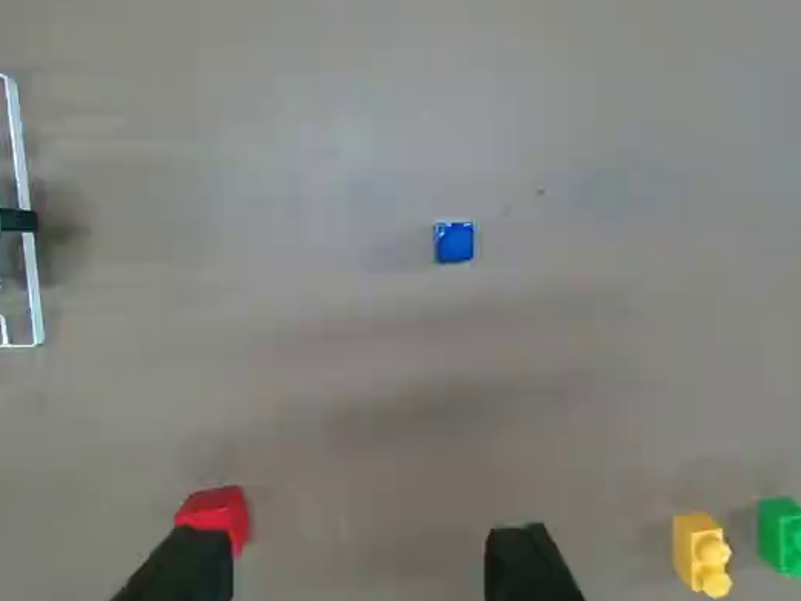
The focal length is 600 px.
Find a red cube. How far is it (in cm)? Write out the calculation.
Location: (216, 513)
Edges: (189, 496), (250, 527)
Apparent span = sqrt((250 - 189)**2 + (527 - 496)**2) = 68 px
Real span ~ 6.3 cm
Distance = focal length * real span / apparent span = 600 * 6.3 / 68 = 55.6 cm
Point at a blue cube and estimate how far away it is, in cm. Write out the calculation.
Location: (453, 241)
Edges: (455, 221), (455, 264)
Apparent span = 264 - 221 = 43 px
Real span ~ 3.6 cm
Distance = focal length * real span / apparent span = 600 * 3.6 / 43 = 50.2 cm
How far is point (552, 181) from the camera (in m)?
0.525
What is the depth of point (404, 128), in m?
0.512
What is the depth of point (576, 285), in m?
0.543
